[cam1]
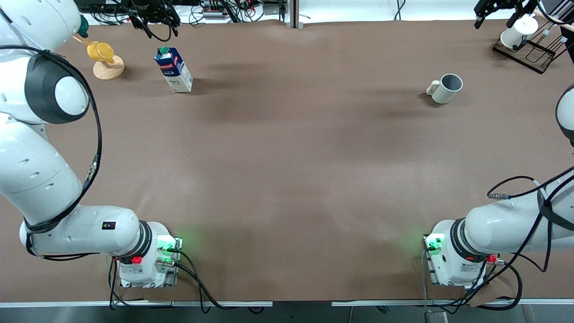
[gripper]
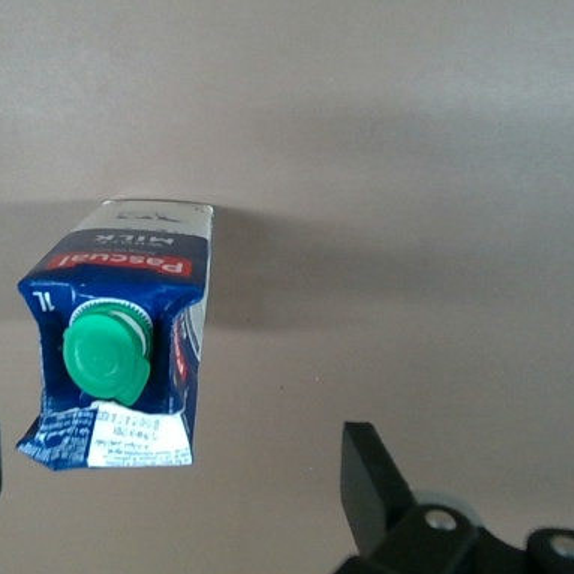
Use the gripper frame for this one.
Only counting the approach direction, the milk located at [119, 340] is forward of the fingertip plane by 4 cm.
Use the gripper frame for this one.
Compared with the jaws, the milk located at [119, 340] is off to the left.
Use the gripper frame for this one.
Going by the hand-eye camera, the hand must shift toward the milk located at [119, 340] up.
